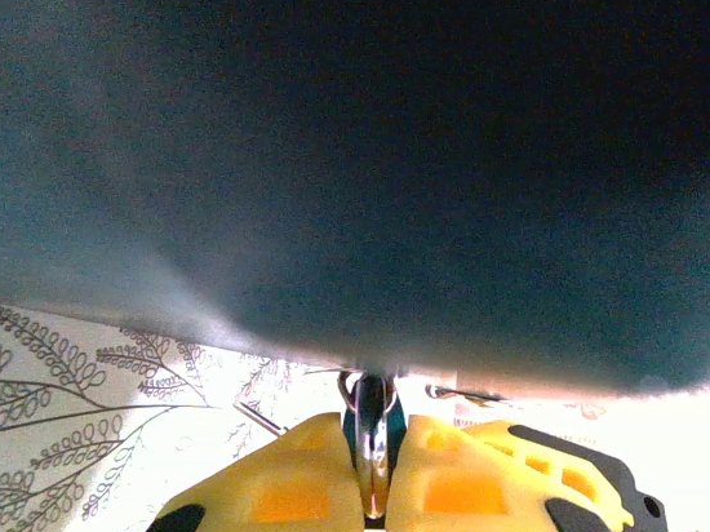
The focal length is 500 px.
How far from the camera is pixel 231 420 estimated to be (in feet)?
0.427

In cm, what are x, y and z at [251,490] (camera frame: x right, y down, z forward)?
(-1.4, 3.1, 6.9)

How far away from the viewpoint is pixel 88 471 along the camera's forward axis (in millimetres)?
87

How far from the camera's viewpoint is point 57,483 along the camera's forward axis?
0.081m

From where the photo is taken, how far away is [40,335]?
0.251ft

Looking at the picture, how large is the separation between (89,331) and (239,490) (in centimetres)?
3.9

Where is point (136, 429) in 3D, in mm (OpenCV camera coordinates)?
(-42, 32, 98)

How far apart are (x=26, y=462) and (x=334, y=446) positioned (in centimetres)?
4.6

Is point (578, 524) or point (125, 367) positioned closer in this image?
point (578, 524)

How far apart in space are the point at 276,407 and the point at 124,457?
6.3 centimetres

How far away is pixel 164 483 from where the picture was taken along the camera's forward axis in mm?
107

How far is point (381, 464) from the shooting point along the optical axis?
78 millimetres

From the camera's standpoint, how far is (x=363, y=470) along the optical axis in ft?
0.252

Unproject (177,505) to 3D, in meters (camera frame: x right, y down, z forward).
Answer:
(-0.023, 0.030, 0.064)

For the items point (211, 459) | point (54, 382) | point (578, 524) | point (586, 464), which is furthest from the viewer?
point (586, 464)

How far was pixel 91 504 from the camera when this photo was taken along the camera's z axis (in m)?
0.088

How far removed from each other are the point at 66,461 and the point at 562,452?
0.126m

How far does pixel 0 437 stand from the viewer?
0.235 feet

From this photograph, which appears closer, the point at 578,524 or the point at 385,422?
the point at 578,524

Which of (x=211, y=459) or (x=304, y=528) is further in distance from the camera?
(x=211, y=459)

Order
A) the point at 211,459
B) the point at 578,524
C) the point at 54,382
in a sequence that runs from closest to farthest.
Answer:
the point at 578,524 → the point at 54,382 → the point at 211,459
